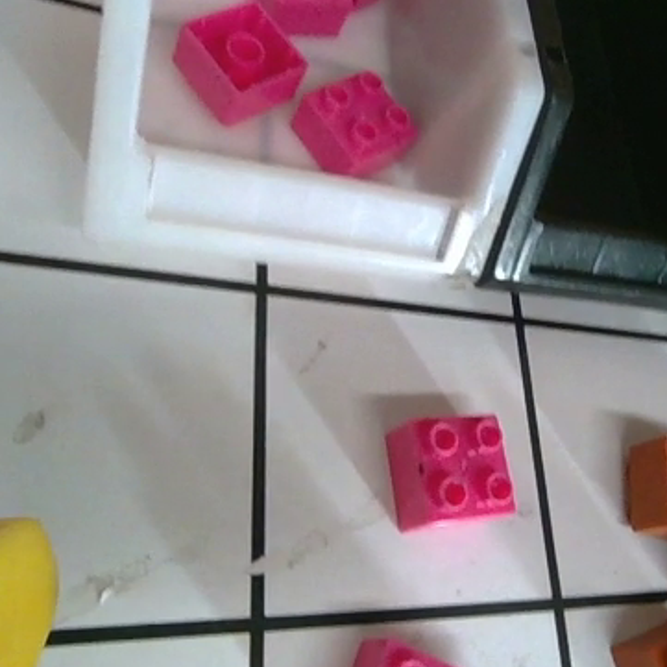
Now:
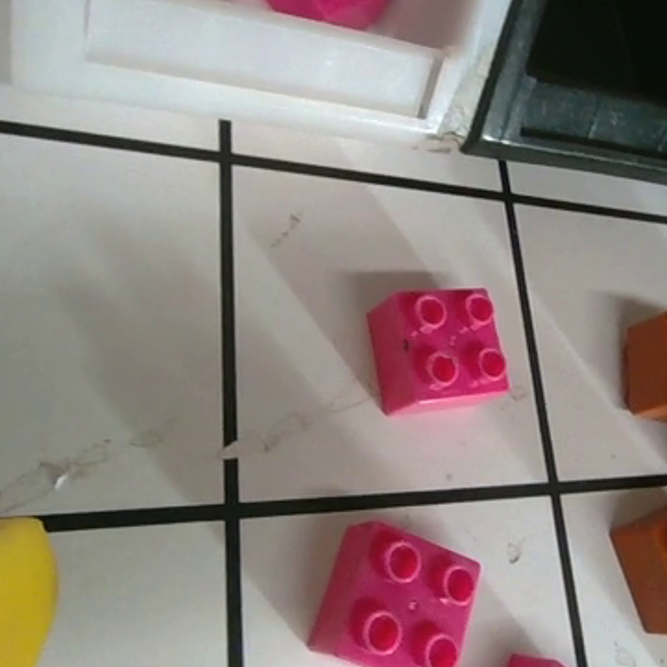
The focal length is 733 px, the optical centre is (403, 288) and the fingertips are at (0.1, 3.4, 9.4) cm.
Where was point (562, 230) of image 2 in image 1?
[570, 351]
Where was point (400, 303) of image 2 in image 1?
[416, 430]
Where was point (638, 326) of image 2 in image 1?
[639, 446]
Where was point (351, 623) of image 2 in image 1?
out of view
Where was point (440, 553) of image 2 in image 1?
out of view
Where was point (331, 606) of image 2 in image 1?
out of view
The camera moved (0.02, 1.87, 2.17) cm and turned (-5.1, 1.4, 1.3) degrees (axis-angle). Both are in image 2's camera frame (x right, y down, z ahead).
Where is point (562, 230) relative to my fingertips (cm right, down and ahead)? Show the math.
In image 1: (570, 351)
Lens distortion: small
With the camera's turn undone = (570, 351) rotated by (5.1, -1.4, -1.3) degrees = (551, 282)
Shift in y = 282 - 230 = 52 px
Pixels from centre = 282 - 288 = -6 px
Depth = (focal length * move down - pixels from centre * move ahead) / shift = (733 * 1.87 - (-6) * 2.17) / 52 = (1370.71 - (-13.02)) / 52 = 1383.73 / 52 = 26.6 cm
Right of the camera = (x - centre x) * depth / focal length = (562 - 403) * 26.6 / 733 = 5.8 cm
Down from the camera = (y - centre y) * depth / focal length = (230 - 288) * 26.6 / 733 = -2.1 cm
Offset = (right, down, depth) - fingertips = (5.8, -2.1, 26.6) - (0.1, 3.4, 9.4) = (5.7, -5.5, 17.2) cm
Would the fingertips close on that exact spot? no
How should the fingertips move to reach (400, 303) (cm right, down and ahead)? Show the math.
In image 1: (416, 430)
Lens distortion: small
With the camera's turn undone = (416, 430) rotated by (5.1, -1.4, -1.3) degrees = (400, 363)
Shift in y = 363 - 303 = 60 px
Pixels from centre = 363 - 288 = 75 px
Depth = (focal length * move down - pixels from centre * move ahead) / shift = (733 * 1.87 - 75 * 2.17) / 60 = (1370.71 - 162.75) / 60 = 1207.96 / 60 = 20.1 cm
Right of the camera = (x - centre x) * depth / focal length = (400 - 403) * 20.1 / 733 = -0.1 cm
Down from the camera = (y - centre y) * depth / focal length = (303 - 288) * 20.1 / 733 = 0.4 cm
Offset = (right, down, depth) - fingertips = (-0.1, 0.4, 20.1) - (0.1, 3.4, 9.4) = (-0.2, -3.0, 10.7) cm
Would the fingertips close on that exact spot? no
